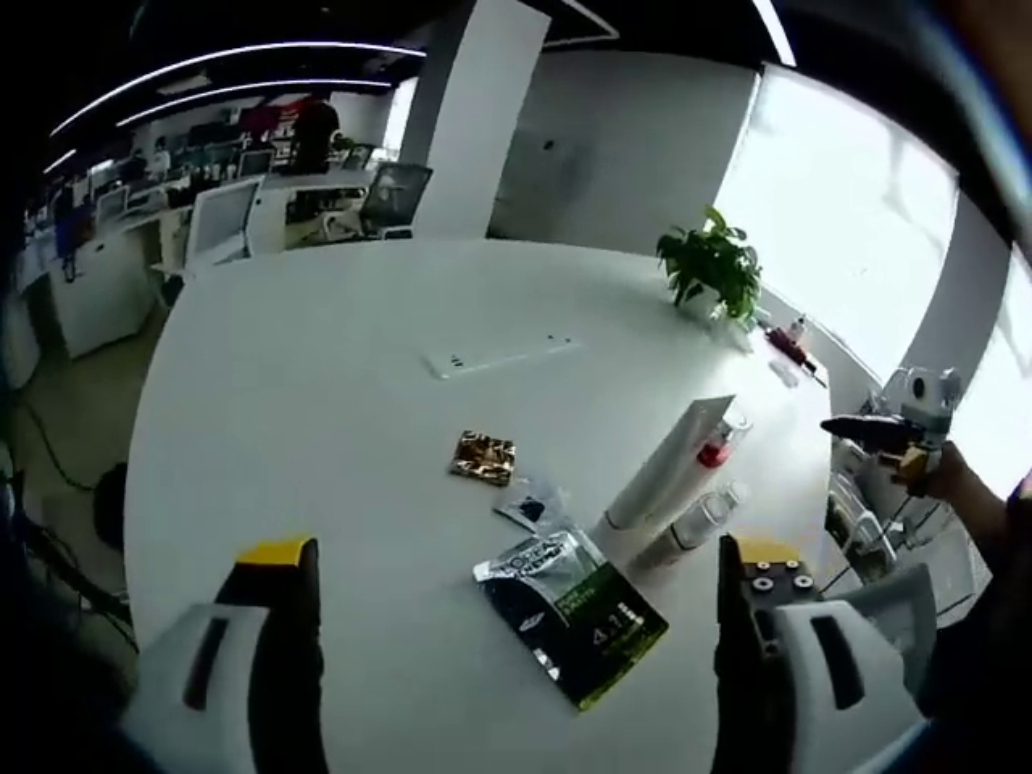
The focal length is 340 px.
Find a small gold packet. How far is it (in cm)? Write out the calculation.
Position in the image: (486, 458)
Edge pixels: (457, 449), (514, 466)
Size in pixels = √((514 - 457)² + (466 - 449)²) = 59 px
Actual size ≈ 6.3 cm
Distance from the camera = focal length · actual size / size in pixels = 340 · 6.3 / 59 = 36.3 cm
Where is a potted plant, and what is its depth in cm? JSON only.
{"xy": [711, 265], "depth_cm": 83.2}
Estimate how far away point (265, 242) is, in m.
1.439
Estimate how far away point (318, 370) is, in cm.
39.0
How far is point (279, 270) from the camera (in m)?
0.579
